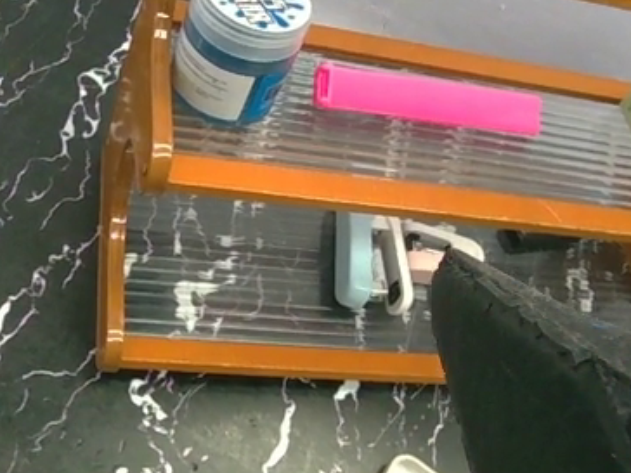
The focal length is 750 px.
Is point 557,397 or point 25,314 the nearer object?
point 557,397

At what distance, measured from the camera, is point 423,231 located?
0.590 meters

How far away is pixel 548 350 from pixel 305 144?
0.338m

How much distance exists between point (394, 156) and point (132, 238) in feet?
0.654

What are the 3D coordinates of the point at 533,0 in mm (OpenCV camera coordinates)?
(199, -219, 709)

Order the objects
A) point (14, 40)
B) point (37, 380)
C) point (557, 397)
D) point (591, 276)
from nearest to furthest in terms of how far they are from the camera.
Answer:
point (557, 397), point (37, 380), point (14, 40), point (591, 276)

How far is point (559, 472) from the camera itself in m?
0.102

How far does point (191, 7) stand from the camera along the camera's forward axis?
37.7 cm

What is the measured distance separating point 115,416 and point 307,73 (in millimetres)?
242

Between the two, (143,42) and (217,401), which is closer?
(143,42)

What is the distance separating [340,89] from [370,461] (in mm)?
245

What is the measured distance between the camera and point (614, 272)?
2.311 ft

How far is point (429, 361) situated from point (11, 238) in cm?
30.1

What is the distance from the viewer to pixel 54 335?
1.549 ft

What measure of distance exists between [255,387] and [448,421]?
0.467 feet

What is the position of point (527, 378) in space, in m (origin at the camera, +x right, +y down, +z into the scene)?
(0.029, 0.019, 0.110)

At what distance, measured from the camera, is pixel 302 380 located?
1.724ft

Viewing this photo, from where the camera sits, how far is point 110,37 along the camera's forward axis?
24.92 inches

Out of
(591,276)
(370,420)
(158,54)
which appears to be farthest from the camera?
(591,276)

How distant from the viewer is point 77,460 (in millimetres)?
439

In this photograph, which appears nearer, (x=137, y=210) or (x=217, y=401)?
(x=217, y=401)

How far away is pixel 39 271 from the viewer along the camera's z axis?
49.2 cm

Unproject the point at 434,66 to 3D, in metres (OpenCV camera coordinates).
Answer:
(0.078, -0.114, 0.507)
